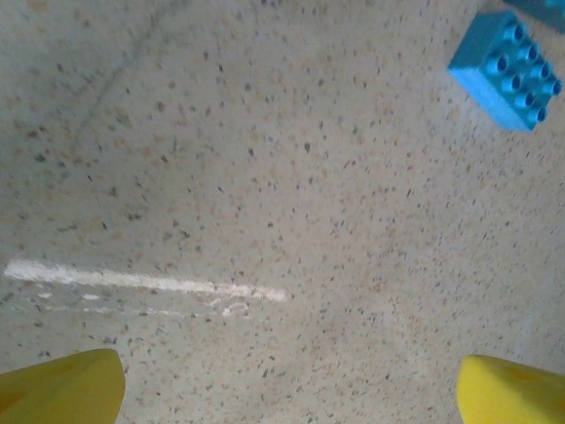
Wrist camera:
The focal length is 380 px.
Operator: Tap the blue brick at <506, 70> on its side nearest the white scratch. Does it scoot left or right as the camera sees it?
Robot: right
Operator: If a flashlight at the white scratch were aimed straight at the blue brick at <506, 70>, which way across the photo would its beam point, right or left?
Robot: right
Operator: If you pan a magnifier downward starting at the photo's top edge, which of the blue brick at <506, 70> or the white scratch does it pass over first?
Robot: the blue brick
